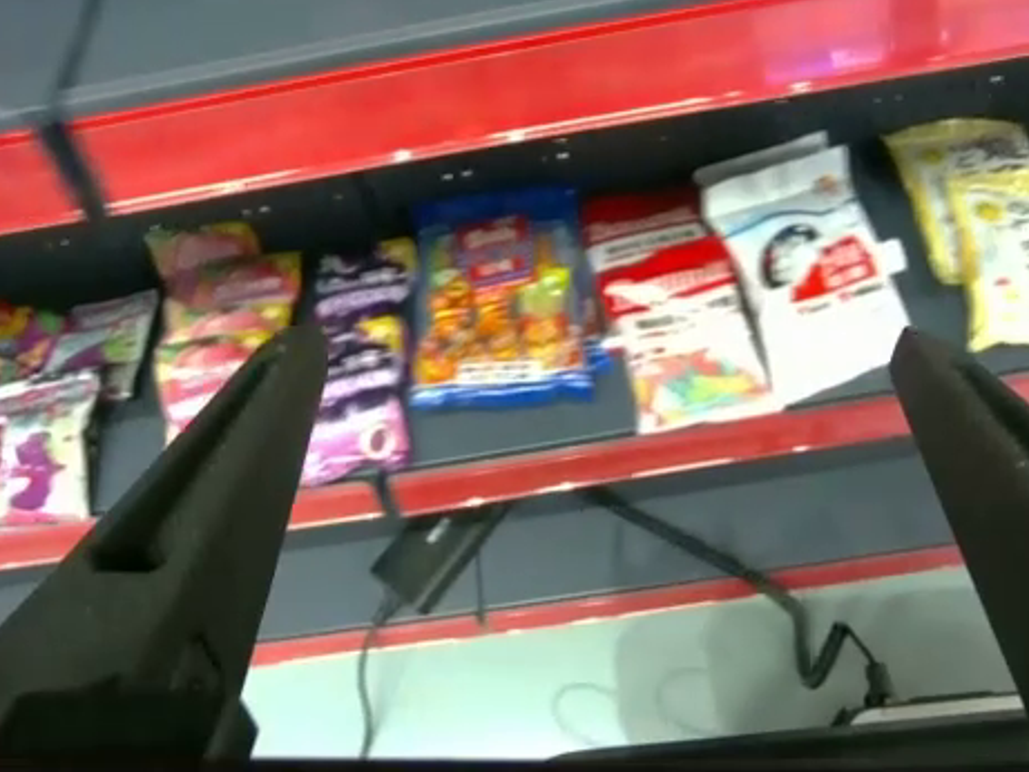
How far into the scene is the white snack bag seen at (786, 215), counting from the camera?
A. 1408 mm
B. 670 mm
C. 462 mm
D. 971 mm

B.

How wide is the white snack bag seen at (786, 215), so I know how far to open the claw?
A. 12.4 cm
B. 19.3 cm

A.

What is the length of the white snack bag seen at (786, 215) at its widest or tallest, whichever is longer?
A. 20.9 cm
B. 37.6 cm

A.

